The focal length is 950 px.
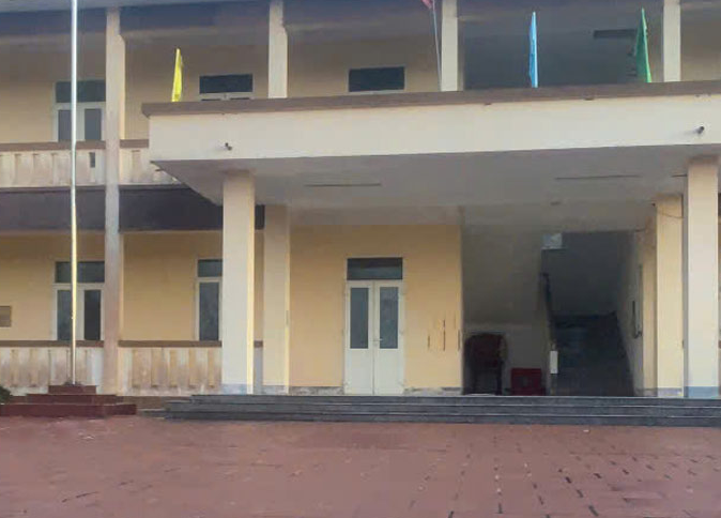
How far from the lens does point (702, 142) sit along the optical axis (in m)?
10.5

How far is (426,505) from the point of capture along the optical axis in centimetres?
516

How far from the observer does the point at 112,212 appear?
14.3m

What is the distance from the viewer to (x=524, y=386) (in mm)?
16826

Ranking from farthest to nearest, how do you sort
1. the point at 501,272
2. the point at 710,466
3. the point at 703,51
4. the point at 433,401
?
1. the point at 501,272
2. the point at 703,51
3. the point at 433,401
4. the point at 710,466

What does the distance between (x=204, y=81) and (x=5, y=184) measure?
3457mm

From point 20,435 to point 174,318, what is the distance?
562cm

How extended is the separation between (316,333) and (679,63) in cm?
691

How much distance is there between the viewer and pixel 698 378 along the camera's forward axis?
11.1 metres

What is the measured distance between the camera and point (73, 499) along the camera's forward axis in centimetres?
548

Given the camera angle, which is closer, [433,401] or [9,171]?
[433,401]

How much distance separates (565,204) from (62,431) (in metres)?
7.55

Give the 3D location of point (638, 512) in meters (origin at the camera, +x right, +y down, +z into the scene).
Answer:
(1.47, 1.34, 4.96)

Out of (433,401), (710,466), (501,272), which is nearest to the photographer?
(710,466)

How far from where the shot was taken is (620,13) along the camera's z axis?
13.1m

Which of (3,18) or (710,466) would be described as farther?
(3,18)

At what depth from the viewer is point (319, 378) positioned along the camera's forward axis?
15.3 metres

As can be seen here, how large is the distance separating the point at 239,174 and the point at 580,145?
435 centimetres

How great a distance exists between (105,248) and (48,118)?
2.81m

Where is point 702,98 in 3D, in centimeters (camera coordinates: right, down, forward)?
(389, -182, 1057)

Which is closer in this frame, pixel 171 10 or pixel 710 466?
pixel 710 466

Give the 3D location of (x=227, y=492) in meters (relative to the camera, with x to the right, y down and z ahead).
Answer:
(-0.79, 1.39, 5.70)

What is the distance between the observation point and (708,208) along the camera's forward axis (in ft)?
36.4
